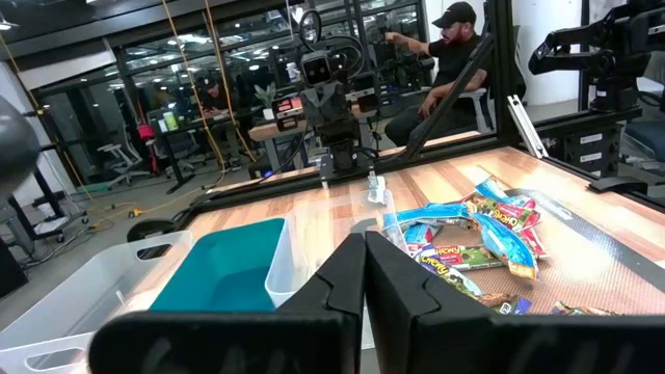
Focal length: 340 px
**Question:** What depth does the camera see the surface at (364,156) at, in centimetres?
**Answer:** Roughly 79.3 centimetres.

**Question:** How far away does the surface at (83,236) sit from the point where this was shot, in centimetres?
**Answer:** Close to 345.8 centimetres.

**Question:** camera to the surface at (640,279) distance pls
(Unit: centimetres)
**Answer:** About 31.6 centimetres from the camera.

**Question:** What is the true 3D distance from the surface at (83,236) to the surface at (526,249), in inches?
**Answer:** 165.9 inches or so.

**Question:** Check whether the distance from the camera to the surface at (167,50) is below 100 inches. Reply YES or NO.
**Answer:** NO

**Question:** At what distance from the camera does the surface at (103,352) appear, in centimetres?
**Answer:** The depth is 3.5 centimetres.

